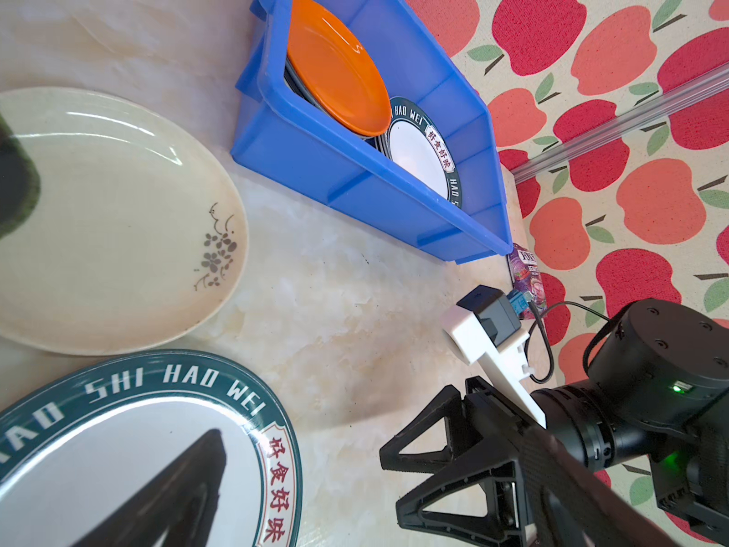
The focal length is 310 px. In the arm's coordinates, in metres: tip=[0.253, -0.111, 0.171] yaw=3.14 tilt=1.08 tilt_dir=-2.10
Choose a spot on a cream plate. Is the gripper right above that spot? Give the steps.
Cream plate: pixel (96, 223)
Spot straight below the gripper: (205, 425)
Error right in the picture ~ -0.083 m
Error up in the picture ~ 0.106 m
Picture right, in the arm's axes = (cos(yaw), sin(yaw)) = (cos(3.14), sin(3.14)) = (-1.000, 0.002)
Picture up, in the arm's axes = (-sin(yaw), cos(yaw)) = (-0.002, -1.000)
Move = error right * picture right + error up * picture up = -0.083 * (-1.000, 0.002) + 0.106 * (-0.002, -1.000) = (0.083, -0.106) m
New position = tip + move = (0.253, -0.111) + (0.083, -0.106) = (0.336, -0.217) m
Distance to move = sqrt(0.083**2 + (-0.106)**2) = 0.135 m
Lined up (within 0.02 m)? 0.135 >= 0.02, so no
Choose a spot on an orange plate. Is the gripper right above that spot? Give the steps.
Orange plate: pixel (333, 65)
Spot straight below the gripper: (205, 425)
Error right in the picture ~ 0.060 m
Error up in the picture ~ 0.348 m
Picture right, in the arm's axes = (cos(yaw), sin(yaw)) = (cos(3.14), sin(3.14)) = (-1.000, 0.002)
Picture up, in the arm's axes = (-sin(yaw), cos(yaw)) = (-0.002, -1.000)
Move = error right * picture right + error up * picture up = 0.060 * (-1.000, 0.002) + 0.348 * (-0.002, -1.000) = (-0.061, -0.348) m
New position = tip + move = (0.253, -0.111) + (-0.061, -0.348) = (0.192, -0.459) m
Distance to move = sqrt((-0.061)**2 + (-0.348)**2) = 0.353 m
Lined up (within 0.02 m)? 0.353 >= 0.02, so no
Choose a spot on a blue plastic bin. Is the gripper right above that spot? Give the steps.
Blue plastic bin: pixel (294, 145)
Spot straight below the gripper: (205, 425)
Error right in the picture ~ 0.011 m
Error up in the picture ~ 0.186 m
Picture right, in the arm's axes = (cos(yaw), sin(yaw)) = (cos(3.14), sin(3.14)) = (-1.000, 0.002)
Picture up, in the arm's axes = (-sin(yaw), cos(yaw)) = (-0.002, -1.000)
Move = error right * picture right + error up * picture up = 0.011 * (-1.000, 0.002) + 0.186 * (-0.002, -1.000) = (-0.011, -0.186) m
New position = tip + move = (0.253, -0.111) + (-0.011, -0.186) = (0.242, -0.297) m
Distance to move = sqrt((-0.011)**2 + (-0.186)**2) = 0.186 m
Lined up (within 0.02 m)? 0.186 >= 0.02, so no
